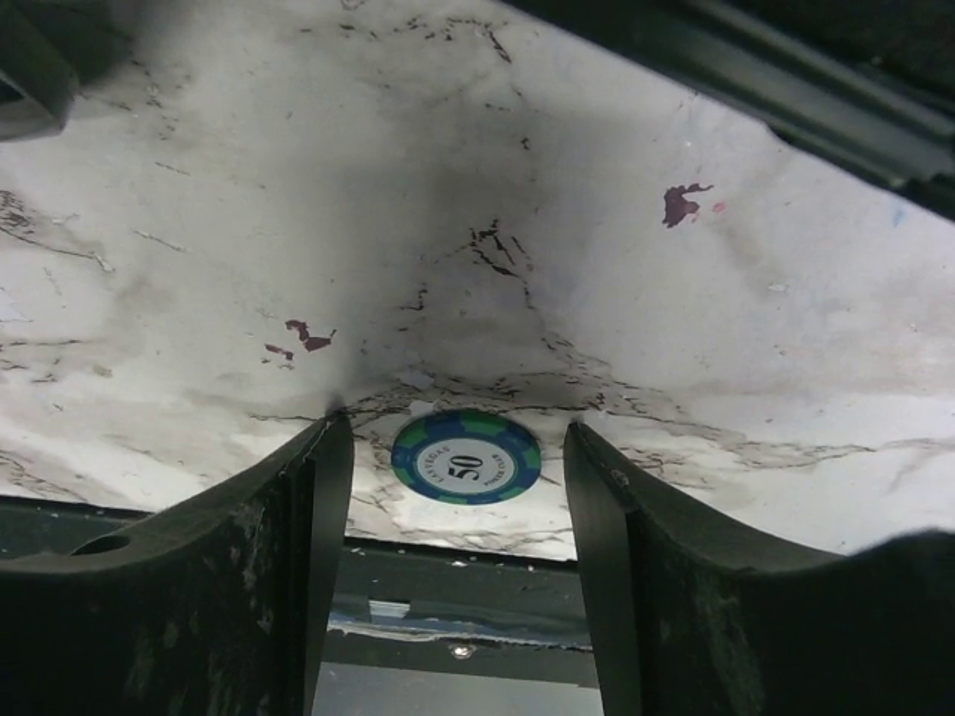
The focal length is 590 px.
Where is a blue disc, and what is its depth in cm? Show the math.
Location: (455, 455)
Edge pixels: (391, 457), (540, 457)
Size in pixels = 540 - 391 = 149 px
Real size ~ 3.9 cm
Depth = focal length * real size / size in pixels = 590 * 3.9 / 149 = 15.4 cm
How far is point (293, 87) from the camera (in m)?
0.088
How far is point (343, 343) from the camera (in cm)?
12.8
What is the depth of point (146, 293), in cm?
11.9
